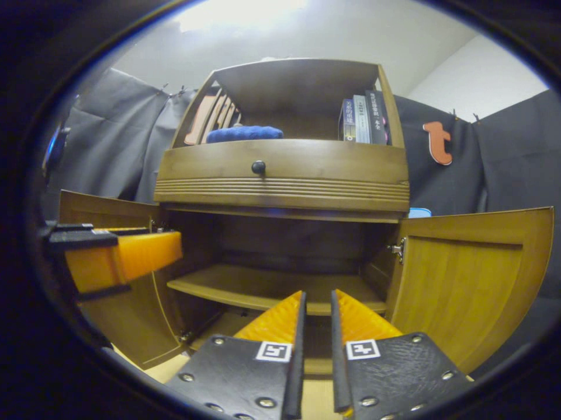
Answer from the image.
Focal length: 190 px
The estimated depth of the surface at (302, 197) from the camera is 29 centimeters.
Relative to the camera, the surface at (311, 135) sits at a depth of 61 centimeters.
Between the surface at (429, 142) and the surface at (317, 109), the distance is 58 centimeters.
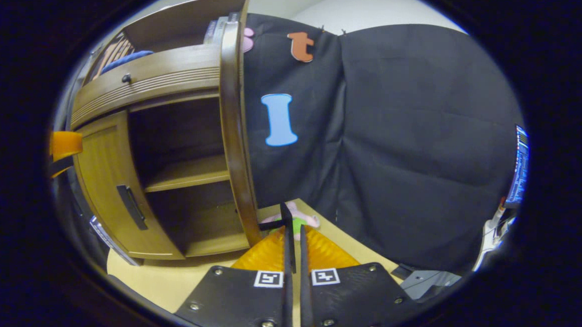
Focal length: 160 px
The estimated depth of the surface at (277, 120) from the camera is 79 centimeters.
Relative to the camera, the surface at (303, 58) sits at a depth of 76 centimeters.
Between the surface at (182, 169) and the surface at (166, 91), the distance is 29 centimeters.
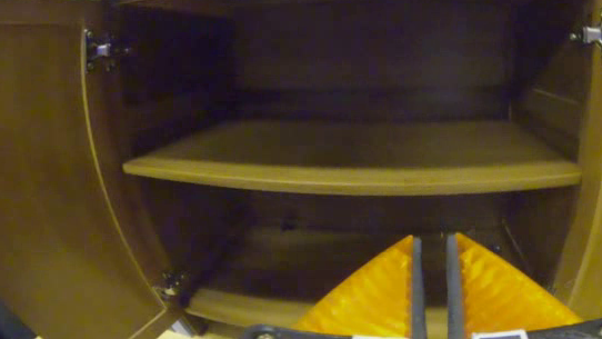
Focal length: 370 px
The estimated depth of the surface at (528, 227) from the camera is 48 centimeters.
Relative to the camera, the surface at (227, 167) sits at a depth of 41 centimeters.
Between the surface at (402, 52) and the surface at (212, 246), the distance is 51 centimeters.
